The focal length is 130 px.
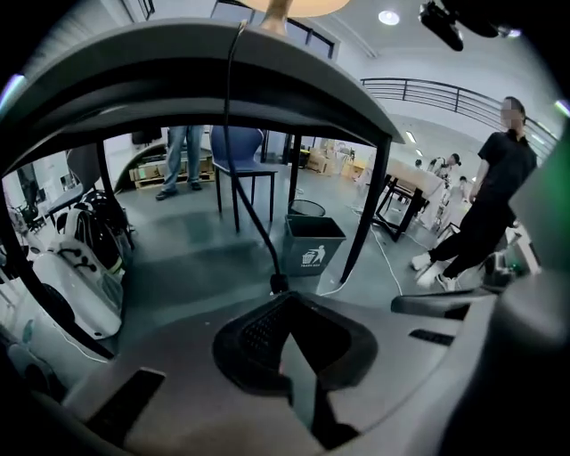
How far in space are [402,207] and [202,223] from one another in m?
3.588

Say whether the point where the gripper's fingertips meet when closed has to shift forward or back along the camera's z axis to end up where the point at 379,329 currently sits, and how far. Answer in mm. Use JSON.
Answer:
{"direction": "back", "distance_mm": 63}

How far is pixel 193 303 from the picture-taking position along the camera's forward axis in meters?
0.480

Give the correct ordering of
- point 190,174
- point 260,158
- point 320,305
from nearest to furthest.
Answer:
point 320,305
point 190,174
point 260,158

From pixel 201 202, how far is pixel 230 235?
2.116ft

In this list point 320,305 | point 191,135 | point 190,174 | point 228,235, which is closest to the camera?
point 320,305

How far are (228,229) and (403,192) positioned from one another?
7.337 ft

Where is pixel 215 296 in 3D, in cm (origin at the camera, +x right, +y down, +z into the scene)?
(-32.9, 32.1, 53.5)

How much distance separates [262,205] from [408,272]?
1.474 metres

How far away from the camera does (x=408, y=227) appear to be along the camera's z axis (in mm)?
1622

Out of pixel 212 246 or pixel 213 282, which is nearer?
pixel 213 282

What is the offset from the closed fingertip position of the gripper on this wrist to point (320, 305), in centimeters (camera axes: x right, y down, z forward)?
(1.5, 0.1, -2.6)

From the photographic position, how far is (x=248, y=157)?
108.7 centimetres

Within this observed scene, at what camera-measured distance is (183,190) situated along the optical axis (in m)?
1.404

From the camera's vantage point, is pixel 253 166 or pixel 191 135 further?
pixel 191 135

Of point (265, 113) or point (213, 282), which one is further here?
point (213, 282)

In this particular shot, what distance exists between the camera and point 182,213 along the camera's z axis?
101.4 cm

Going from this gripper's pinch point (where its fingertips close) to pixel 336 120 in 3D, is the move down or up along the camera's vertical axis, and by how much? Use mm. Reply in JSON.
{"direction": "up", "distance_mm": 279}

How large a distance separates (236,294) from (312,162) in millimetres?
3909

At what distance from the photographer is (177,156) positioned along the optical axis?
1138mm

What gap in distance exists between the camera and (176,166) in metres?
1.193

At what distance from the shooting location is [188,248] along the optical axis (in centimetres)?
73.0

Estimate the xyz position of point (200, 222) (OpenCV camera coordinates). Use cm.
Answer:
(-68.3, -3.4, 96.4)

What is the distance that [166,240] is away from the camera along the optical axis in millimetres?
730

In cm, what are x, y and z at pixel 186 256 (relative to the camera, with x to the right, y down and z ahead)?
(-59.1, 17.5, 67.8)

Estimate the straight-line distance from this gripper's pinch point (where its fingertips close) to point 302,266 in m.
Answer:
0.565

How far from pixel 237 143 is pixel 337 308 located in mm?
1219
